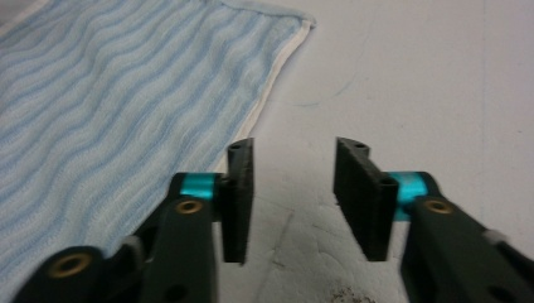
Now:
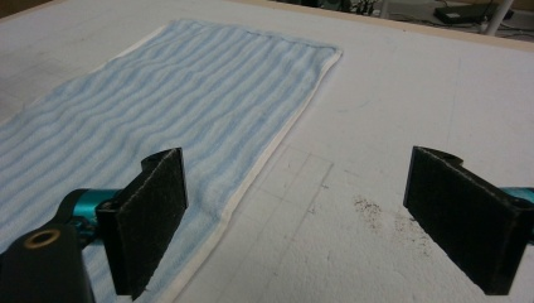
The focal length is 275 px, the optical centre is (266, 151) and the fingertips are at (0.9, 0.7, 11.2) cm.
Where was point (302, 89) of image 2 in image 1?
[239, 100]
